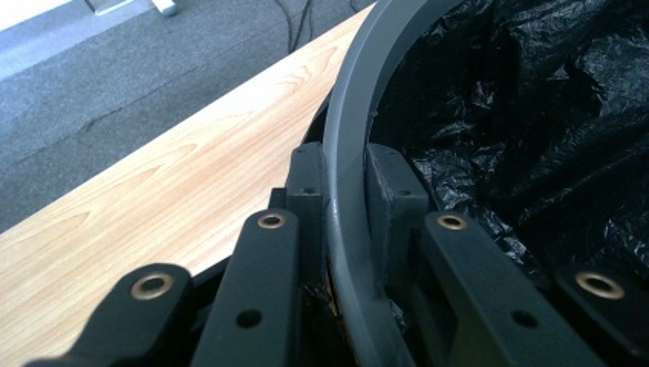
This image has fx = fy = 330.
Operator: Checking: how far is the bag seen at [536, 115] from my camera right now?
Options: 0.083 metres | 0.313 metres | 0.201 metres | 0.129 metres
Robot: 0.201 metres
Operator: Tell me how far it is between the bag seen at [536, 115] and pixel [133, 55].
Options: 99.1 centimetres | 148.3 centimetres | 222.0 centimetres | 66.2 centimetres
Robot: 148.3 centimetres
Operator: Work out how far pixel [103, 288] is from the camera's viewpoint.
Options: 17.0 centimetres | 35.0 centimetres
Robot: 35.0 centimetres
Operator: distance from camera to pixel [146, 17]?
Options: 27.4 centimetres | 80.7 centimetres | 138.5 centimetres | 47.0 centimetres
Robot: 138.5 centimetres
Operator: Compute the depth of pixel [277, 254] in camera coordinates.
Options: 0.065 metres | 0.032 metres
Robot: 0.065 metres
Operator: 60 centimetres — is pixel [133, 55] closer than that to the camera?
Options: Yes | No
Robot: No
